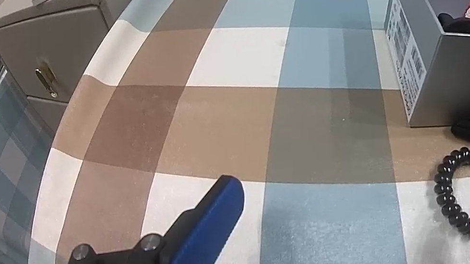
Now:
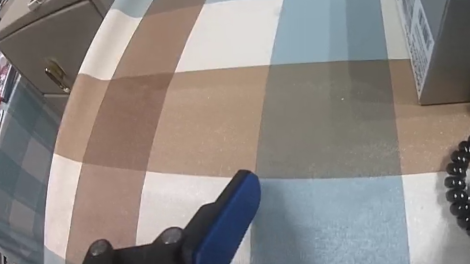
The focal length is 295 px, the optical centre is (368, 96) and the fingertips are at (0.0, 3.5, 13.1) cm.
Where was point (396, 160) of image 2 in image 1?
[390, 171]
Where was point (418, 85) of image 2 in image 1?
[408, 110]
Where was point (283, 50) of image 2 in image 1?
[288, 75]
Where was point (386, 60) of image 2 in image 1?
[379, 89]
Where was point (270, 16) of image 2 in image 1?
[275, 46]
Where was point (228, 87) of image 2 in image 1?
[238, 103]
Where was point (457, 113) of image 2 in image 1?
[439, 135]
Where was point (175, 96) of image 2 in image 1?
[185, 107]
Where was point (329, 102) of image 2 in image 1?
[330, 123]
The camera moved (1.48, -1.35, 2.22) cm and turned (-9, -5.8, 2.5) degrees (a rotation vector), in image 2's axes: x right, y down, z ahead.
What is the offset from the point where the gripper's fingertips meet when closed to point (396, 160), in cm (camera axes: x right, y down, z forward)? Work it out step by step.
In image 1: (390, 171)
Lens distortion: small
Corrected for the turn = (390, 171) rotated by (9, 5.8, -2.5) degrees = (422, 122)
Disparity in y = 122 - 160 = -38 px
Pixels from centre = 122 - 96 = 26 px
Depth = (focal length × move down - pixels from centre × move ahead) / disparity = (295 × (-1.35) - 26 × 2.22) / (-38) = (-398.25 - 57.72) / (-38) = -455.97 / (-38) = 12.0 cm
Right of the camera = (x - centre x) × depth / focal length = (396 - 368) × 12.0 / 295 = 1.1 cm
Down from the camera = (y - centre y) × depth / focal length = (160 - 96) × 12.0 / 295 = 2.6 cm
From the fingertips = (right, down, depth) - fingertips = (1.1, 2.6, 12.0) - (0.0, 3.5, 13.1) = (1.1, -0.9, -1.1) cm
Between the fingers? maybe
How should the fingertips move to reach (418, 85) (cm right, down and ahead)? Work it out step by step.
In image 1: (408, 110)
Lens distortion: small
Corrected for the turn = (408, 110) rotated by (9, 5.8, -2.5) degrees = (439, 61)
Disparity in y = 61 - 85 = -24 px
Pixels from centre = 61 - 96 = -35 px
Depth = (focal length × move down - pixels from centre × move ahead) / disparity = (295 × (-1.35) - (-35) × 2.22) / (-24) = (-398.25 - (-77.7)) / (-24) = -320.55 / (-24) = 13.4 cm
Right of the camera = (x - centre x) × depth / focal length = (418 - 368) × 13.4 / 295 = 2.3 cm
Down from the camera = (y - centre y) × depth / focal length = (85 - 96) × 13.4 / 295 = -0.5 cm
From the fingertips = (right, down, depth) - fingertips = (2.3, -0.5, 13.4) - (0.0, 3.5, 13.1) = (2.3, -4.0, 0.3) cm
Between the fingers? no
